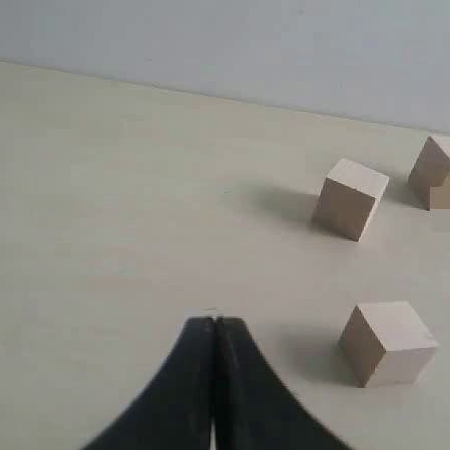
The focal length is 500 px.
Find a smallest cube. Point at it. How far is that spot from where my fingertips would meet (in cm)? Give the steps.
Where the fingertips would meet: pixel (221, 353), depth: about 12.0 cm
Smallest cube: pixel (388, 344), depth: about 30.8 cm
Ahead = object depth - fingertip depth = 30.8 - 12.0 = 18.8 cm
Right of the fingertips: about 10.6 cm
Down from the fingertips: about 4.4 cm
Straight-line distance = sqrt(ahead^2 + right^2 + down^2) = sqrt(18.8^2 + 10.6^2 + 4.4^2) = 22.0 cm
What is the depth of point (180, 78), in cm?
65.3
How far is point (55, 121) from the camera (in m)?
0.541
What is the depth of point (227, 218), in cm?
45.1
